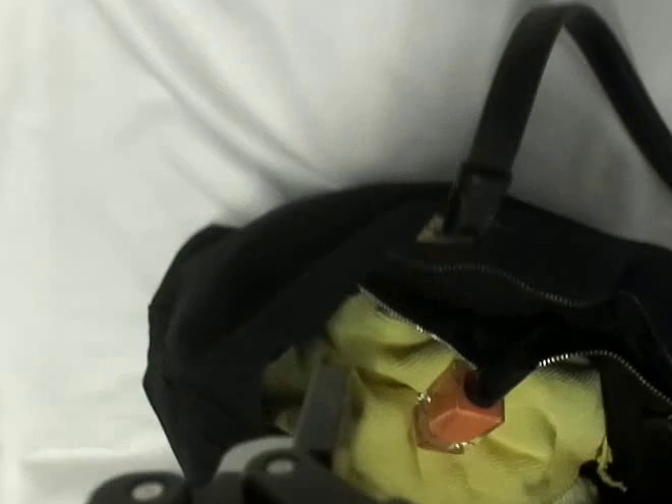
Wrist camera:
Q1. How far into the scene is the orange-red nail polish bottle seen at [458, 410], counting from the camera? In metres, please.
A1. ~0.338 metres.

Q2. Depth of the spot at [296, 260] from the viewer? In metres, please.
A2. ~0.284 metres.

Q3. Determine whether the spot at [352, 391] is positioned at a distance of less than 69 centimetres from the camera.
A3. Yep.

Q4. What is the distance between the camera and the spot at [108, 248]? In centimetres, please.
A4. ~40.9 centimetres.

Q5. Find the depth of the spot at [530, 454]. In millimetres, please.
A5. ~372 millimetres.

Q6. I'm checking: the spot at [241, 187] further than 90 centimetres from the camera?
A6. Nope.

